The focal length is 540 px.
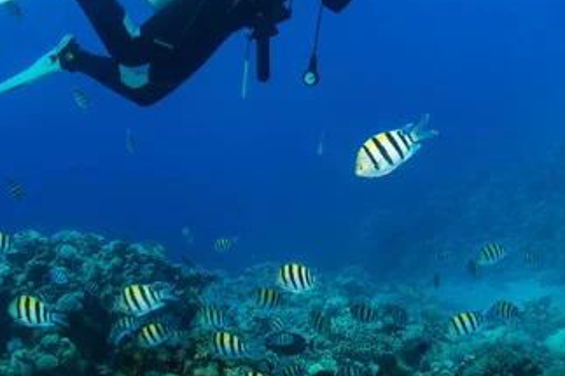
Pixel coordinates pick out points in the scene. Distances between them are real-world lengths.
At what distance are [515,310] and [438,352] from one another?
2445mm

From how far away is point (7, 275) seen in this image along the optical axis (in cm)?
938

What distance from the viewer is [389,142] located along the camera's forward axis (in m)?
3.31

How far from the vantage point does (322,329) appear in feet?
25.7

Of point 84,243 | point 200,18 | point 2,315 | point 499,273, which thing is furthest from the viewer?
point 499,273

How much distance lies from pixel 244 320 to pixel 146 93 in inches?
218

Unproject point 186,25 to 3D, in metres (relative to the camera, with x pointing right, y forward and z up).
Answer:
(-1.13, 6.74, 1.96)

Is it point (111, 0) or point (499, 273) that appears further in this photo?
point (499, 273)

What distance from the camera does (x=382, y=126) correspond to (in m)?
72.4

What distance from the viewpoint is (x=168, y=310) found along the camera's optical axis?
9276 millimetres

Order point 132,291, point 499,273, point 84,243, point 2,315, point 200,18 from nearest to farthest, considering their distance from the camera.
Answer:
point 132,291 < point 200,18 < point 2,315 < point 84,243 < point 499,273

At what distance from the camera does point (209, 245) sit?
40509 millimetres

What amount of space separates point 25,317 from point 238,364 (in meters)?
2.68

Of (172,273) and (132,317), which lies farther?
(172,273)

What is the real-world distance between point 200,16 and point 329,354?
5297 millimetres

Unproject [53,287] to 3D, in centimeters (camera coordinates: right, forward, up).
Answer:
(-363, 913, -161)

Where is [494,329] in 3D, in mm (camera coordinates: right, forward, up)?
(5222, 12771, -3492)

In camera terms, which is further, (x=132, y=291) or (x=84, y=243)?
(x=84, y=243)

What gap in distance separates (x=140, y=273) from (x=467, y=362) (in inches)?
230

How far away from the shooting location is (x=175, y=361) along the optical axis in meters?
4.30

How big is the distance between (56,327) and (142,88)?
3.75 meters

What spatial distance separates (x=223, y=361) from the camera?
14.2 ft

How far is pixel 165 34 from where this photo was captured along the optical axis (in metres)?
6.82
